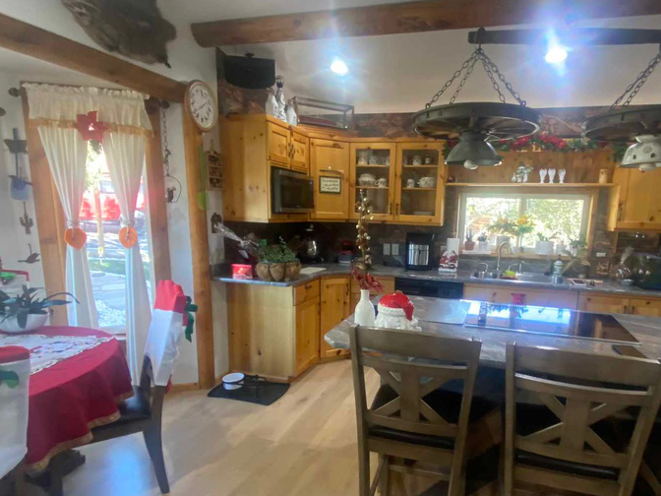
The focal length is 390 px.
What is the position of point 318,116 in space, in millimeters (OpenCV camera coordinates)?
(-73, -1332, 4293)

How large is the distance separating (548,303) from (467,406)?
2683 mm

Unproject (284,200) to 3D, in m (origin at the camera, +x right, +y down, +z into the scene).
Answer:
(-0.36, -0.40, 3.64)

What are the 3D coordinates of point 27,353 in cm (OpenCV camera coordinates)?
(-95, 35, 139)

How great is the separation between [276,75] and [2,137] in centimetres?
202

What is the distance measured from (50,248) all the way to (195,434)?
1748 mm

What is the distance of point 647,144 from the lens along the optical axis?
5.01 feet

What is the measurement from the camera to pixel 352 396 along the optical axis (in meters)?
3.19

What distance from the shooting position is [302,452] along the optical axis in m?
2.43

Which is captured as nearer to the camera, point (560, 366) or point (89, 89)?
point (560, 366)

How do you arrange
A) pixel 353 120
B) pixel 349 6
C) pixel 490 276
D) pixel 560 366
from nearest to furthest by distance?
pixel 560 366, pixel 349 6, pixel 490 276, pixel 353 120

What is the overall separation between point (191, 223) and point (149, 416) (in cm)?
157

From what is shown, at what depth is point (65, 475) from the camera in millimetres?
2310

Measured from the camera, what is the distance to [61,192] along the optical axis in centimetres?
308

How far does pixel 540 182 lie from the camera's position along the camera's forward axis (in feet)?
12.6

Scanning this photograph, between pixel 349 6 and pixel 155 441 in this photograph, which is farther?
pixel 349 6

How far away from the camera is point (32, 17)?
2.27 m

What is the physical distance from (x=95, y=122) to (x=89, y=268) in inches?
41.1

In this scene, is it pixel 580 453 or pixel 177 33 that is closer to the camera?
pixel 580 453

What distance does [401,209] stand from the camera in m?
4.28

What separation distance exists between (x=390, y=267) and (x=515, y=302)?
6.84ft

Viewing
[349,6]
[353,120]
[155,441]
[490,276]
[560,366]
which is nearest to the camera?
[560,366]

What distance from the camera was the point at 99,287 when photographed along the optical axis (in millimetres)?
3333
